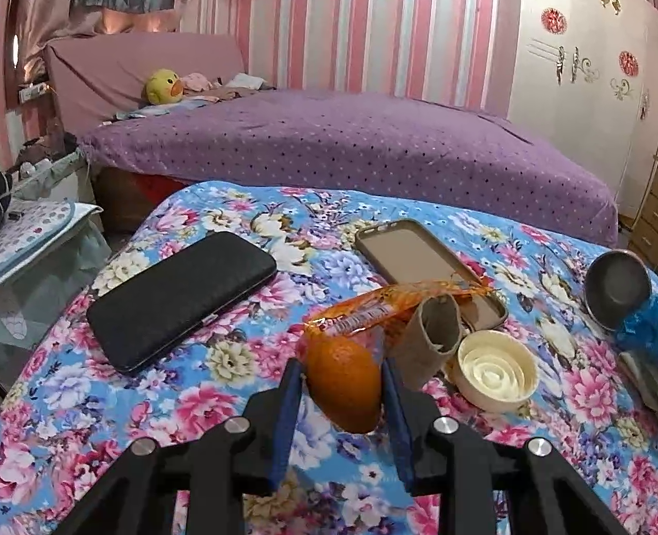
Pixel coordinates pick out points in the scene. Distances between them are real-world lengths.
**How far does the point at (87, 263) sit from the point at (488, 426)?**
Approximately 27.4 in.

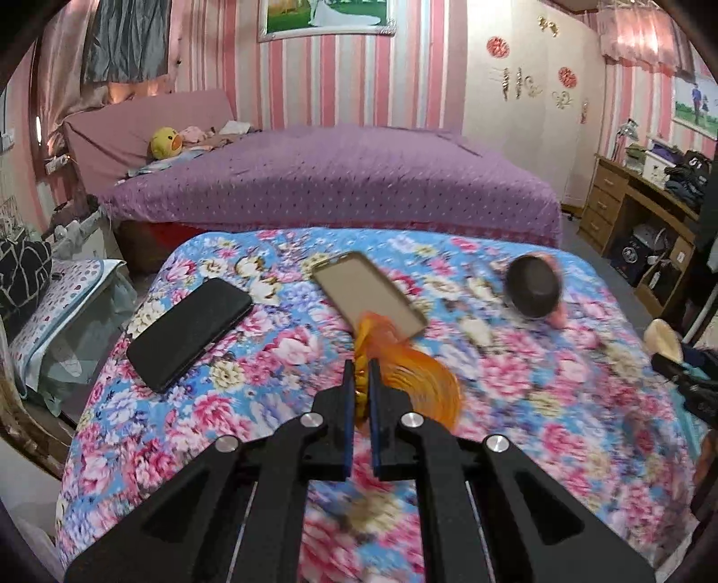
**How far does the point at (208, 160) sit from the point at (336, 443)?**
Approximately 58.5 in.

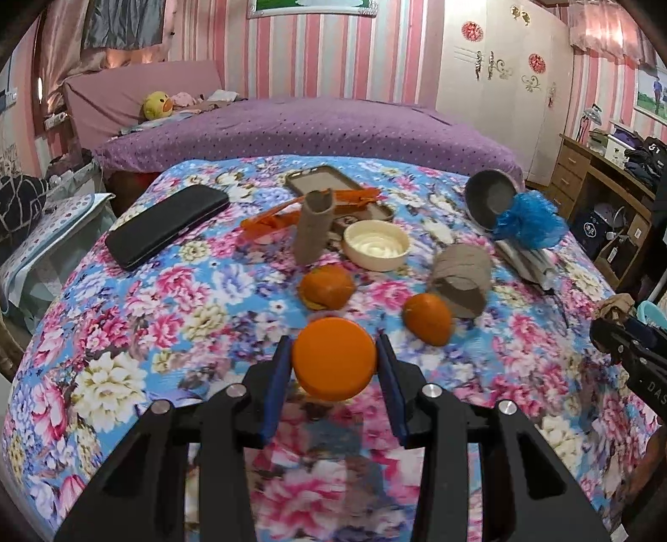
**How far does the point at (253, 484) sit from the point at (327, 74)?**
Approximately 118.4 in.

